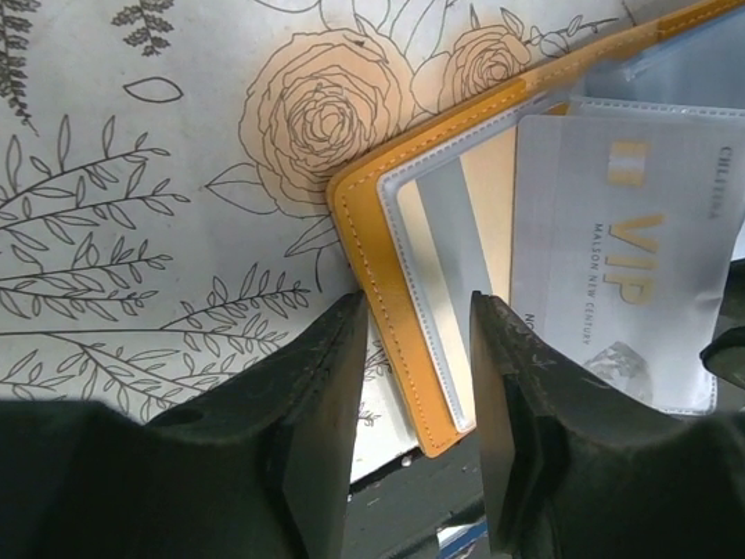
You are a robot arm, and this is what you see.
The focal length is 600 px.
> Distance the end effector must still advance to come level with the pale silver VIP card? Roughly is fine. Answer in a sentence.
The gripper's remaining advance to be level with the pale silver VIP card is 2 cm.
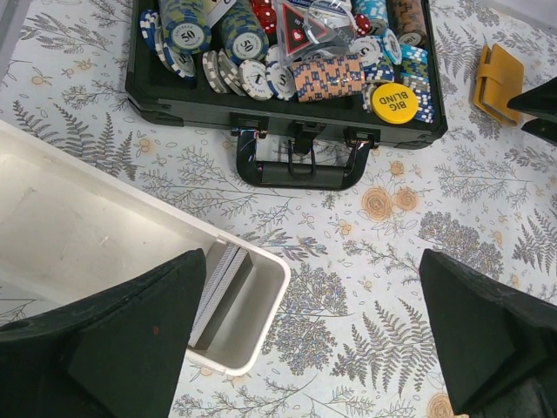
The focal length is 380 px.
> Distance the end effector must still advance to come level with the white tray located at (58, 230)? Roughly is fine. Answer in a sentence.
The gripper's remaining advance to be level with the white tray is 11 cm.
